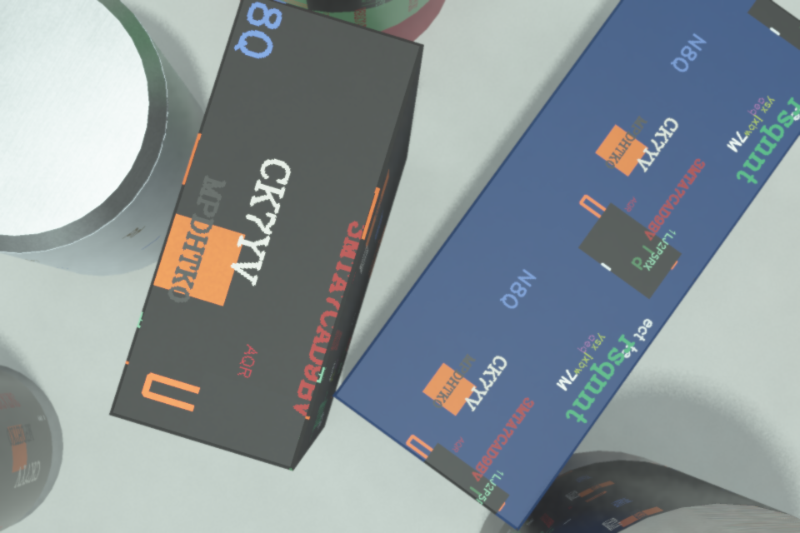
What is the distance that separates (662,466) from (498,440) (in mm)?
64

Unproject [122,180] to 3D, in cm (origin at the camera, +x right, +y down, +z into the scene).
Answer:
(-6.9, -2.1, 33.4)

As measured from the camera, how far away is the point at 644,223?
1.167 feet

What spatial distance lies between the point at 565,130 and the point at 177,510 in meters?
0.183

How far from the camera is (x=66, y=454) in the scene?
0.438 m

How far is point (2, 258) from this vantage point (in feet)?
1.450

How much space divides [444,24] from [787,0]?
0.116 meters

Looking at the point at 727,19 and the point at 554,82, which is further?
the point at 554,82

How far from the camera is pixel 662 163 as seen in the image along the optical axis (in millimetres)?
357

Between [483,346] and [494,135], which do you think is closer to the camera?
[483,346]

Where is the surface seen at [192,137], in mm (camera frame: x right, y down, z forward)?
(-60, -37, 384)

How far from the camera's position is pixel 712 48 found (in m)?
0.359

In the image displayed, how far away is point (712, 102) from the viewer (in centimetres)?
35.8

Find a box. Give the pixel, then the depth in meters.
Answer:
(273, 234), 0.277 meters

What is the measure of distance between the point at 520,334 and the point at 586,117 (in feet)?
0.199

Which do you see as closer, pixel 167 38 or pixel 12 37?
pixel 12 37

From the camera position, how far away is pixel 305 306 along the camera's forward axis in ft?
0.907

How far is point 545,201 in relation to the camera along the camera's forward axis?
14.00 inches
